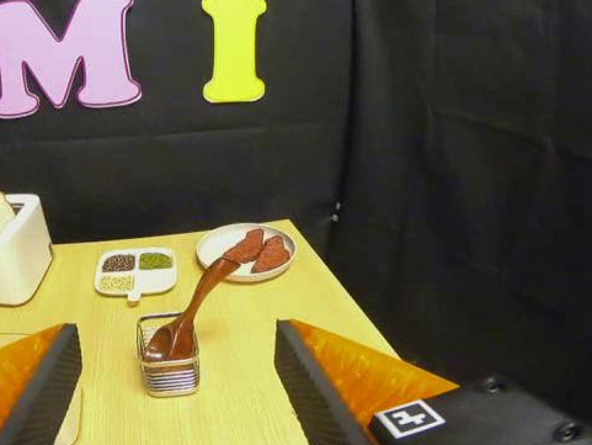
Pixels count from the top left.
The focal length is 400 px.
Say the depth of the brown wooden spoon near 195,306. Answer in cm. The estimated depth of the brown wooden spoon near 195,306 from the camera is 48.7 cm.
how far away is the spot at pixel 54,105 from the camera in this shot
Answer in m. Measured from the camera, the spot at pixel 54,105 is 0.711 m away.
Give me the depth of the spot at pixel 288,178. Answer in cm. The camera sees the spot at pixel 288,178 at a depth of 108.0 cm.
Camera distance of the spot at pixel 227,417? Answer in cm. Relative to the camera, the spot at pixel 227,417 sits at a depth of 45.3 cm.
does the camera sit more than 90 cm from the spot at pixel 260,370 nope
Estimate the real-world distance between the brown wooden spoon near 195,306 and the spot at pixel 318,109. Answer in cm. The distance of the brown wooden spoon near 195,306 from the spot at pixel 318,109 is about 74.1 cm.
